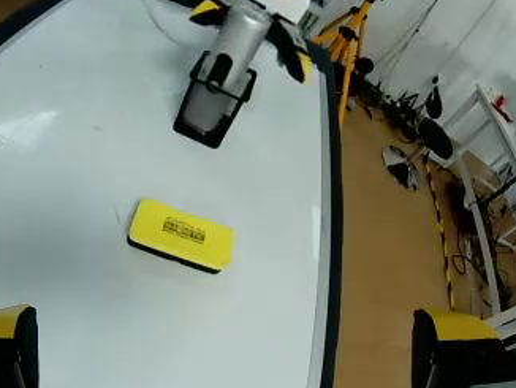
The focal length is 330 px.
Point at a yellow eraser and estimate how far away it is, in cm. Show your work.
Position in the image: (179, 236)
Endpoints: (134, 219), (230, 255)
Apparent size = √((230 - 134)² + (255 - 219)²) = 103 px
True size ≈ 10.8 cm
Depth = focal length · true size / apparent size = 330 · 10.8 / 103 = 34.6 cm
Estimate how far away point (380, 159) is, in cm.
206.7
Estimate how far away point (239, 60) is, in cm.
37.0
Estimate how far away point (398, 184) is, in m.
1.981
